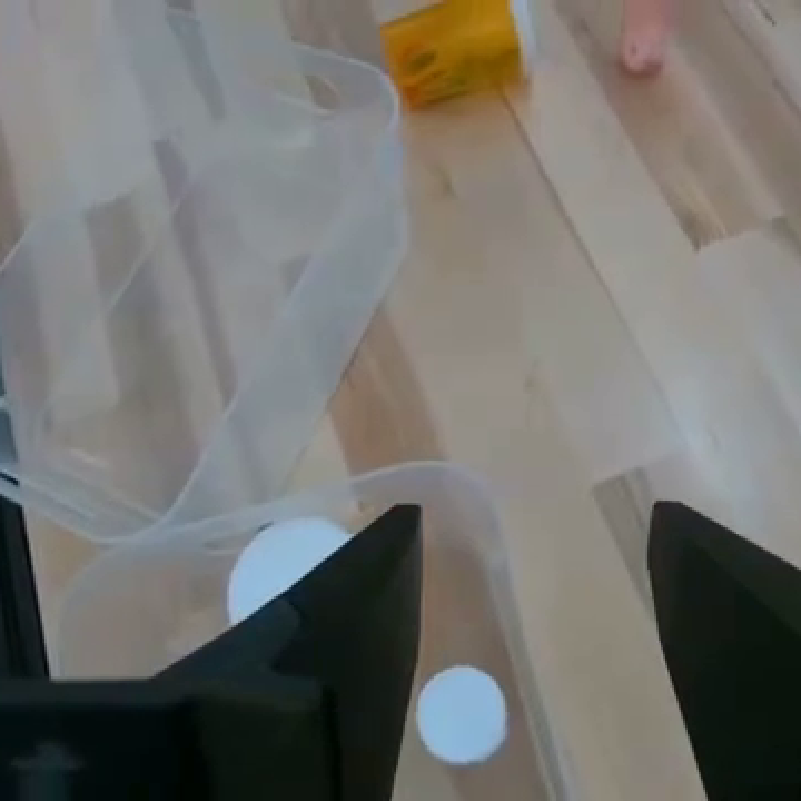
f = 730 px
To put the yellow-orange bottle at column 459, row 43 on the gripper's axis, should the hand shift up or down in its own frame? Up.
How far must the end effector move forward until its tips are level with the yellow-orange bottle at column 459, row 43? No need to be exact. 11 in.
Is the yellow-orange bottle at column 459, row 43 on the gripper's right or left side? Left.
